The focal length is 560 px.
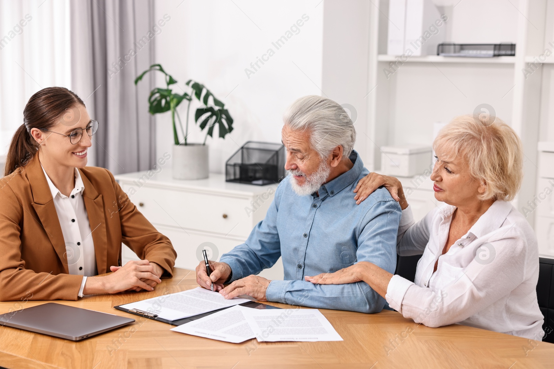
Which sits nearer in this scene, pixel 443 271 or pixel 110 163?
pixel 443 271

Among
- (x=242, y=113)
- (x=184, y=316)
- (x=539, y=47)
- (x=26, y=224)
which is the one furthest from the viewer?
(x=242, y=113)

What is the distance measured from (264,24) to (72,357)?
2.74 meters

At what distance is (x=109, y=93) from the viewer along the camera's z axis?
385 centimetres

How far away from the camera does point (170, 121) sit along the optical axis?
4176 mm

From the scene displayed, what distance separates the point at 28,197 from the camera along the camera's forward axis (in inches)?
74.2

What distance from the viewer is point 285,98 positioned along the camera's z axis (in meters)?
3.61

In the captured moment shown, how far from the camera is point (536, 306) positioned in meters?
1.65

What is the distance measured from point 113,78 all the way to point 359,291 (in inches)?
111

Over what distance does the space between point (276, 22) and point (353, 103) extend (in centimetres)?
72

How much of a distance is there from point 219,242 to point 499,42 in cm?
212

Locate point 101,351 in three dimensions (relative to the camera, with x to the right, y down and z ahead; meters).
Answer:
(-0.43, 0.41, 1.36)

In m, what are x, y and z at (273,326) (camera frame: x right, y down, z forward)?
(-0.01, 0.38, 1.50)

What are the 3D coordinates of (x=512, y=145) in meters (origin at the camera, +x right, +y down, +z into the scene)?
(0.69, -0.11, 1.63)

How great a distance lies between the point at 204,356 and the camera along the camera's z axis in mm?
1332

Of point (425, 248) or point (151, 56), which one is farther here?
point (151, 56)

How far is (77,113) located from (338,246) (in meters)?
1.06

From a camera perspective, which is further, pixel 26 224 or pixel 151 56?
pixel 151 56

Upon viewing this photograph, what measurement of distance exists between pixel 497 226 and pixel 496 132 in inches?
10.9

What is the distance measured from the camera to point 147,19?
405 cm

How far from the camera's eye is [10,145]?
200 cm

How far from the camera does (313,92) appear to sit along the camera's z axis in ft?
11.4

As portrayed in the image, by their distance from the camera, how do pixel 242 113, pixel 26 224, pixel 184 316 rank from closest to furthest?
pixel 184 316 < pixel 26 224 < pixel 242 113
